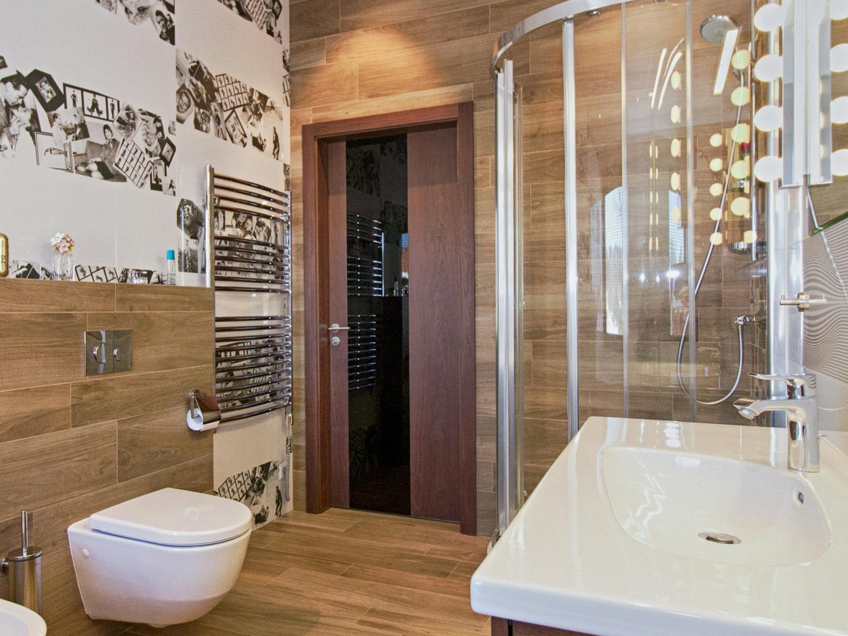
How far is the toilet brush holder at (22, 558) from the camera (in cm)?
204.7
